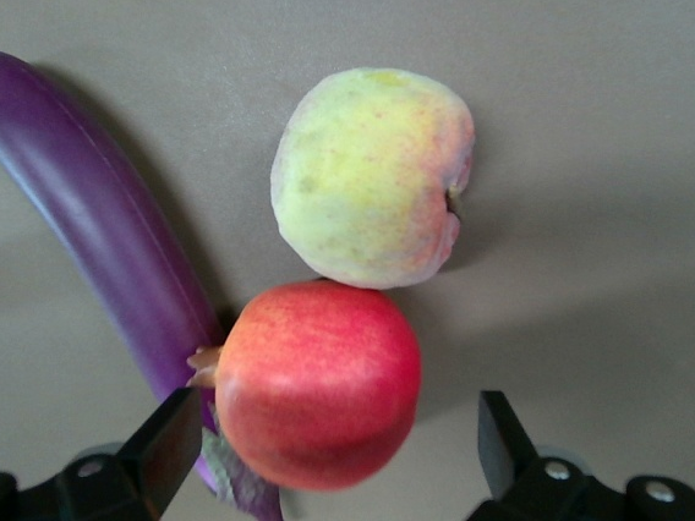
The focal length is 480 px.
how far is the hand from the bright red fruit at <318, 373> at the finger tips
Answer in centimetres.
2.1 centimetres
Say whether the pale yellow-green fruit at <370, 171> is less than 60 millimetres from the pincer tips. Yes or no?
No
